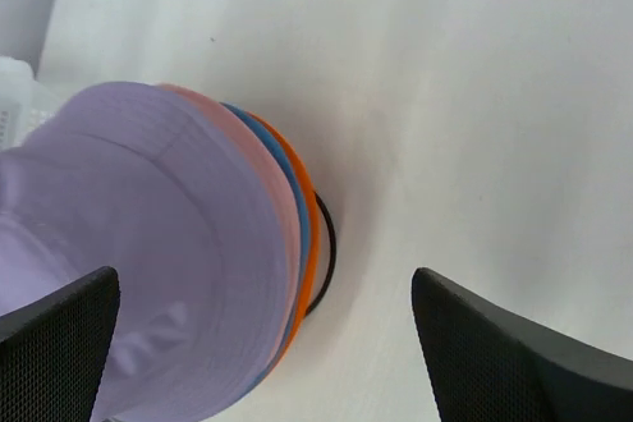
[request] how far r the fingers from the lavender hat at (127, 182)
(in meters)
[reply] The lavender hat at (127, 182) is 0.136 m away.
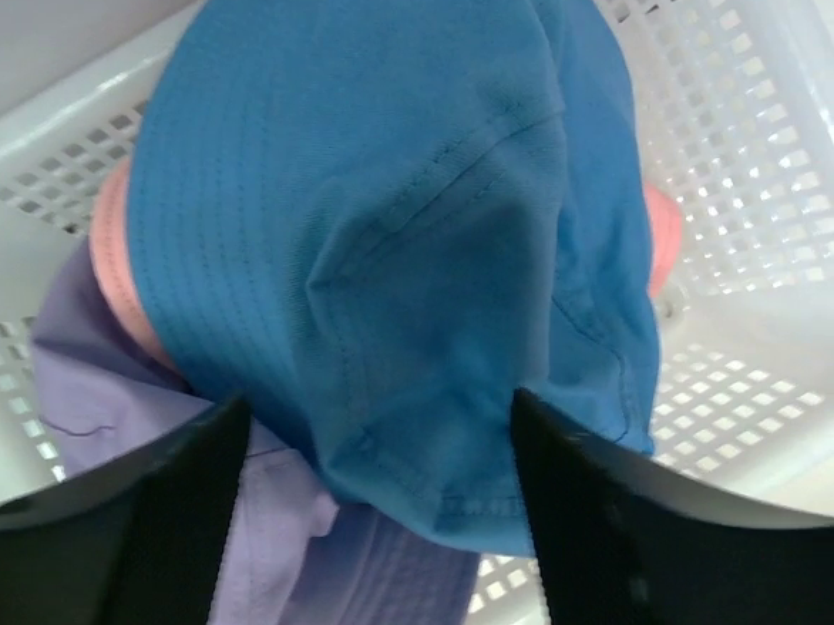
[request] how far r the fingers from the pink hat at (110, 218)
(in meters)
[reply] The pink hat at (110, 218) is 0.119 m away.
